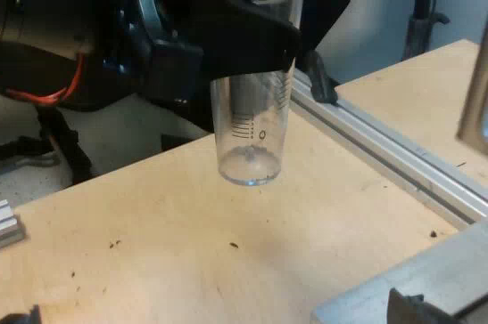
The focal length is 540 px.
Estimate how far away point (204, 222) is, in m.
0.498
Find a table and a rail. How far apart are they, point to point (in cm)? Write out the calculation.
Table: pixel (167, 267), depth ≈ 46.1 cm
Rail: pixel (390, 151), depth ≈ 51.1 cm
Difference across the image ≈ 22.9 cm
Depth difference = 51.1 − 46.1 = 5.0 cm
Total distance = √(difference across the image² + depth difference²) = √(22.9² + 5.0²) = 23.4 cm
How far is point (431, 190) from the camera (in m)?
0.482
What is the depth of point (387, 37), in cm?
131.0
